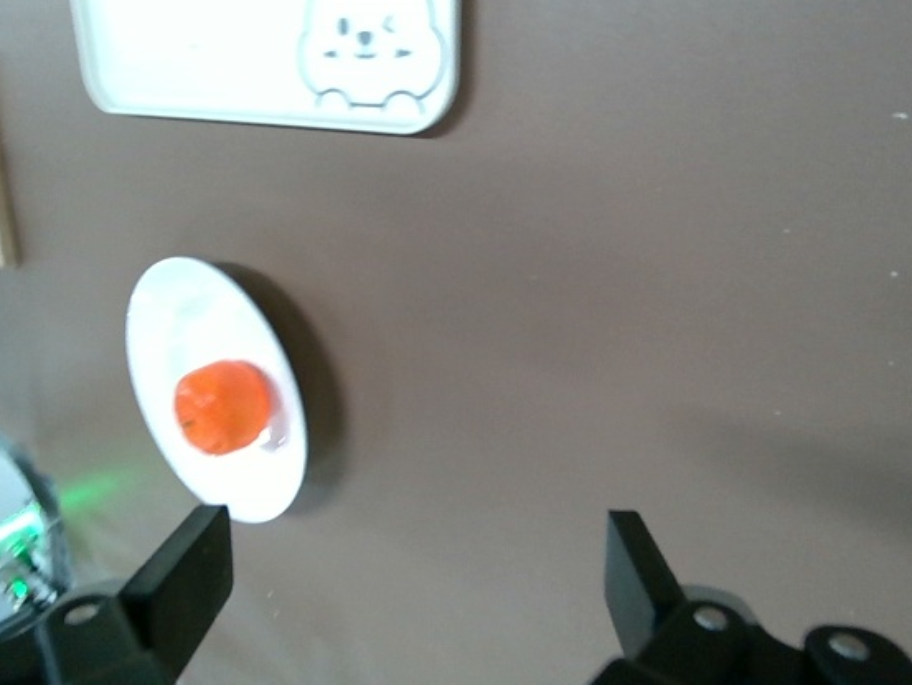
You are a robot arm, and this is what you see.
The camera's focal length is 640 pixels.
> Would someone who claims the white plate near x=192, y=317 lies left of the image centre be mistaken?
no
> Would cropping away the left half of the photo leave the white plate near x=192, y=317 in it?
no
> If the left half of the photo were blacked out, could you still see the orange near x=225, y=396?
no
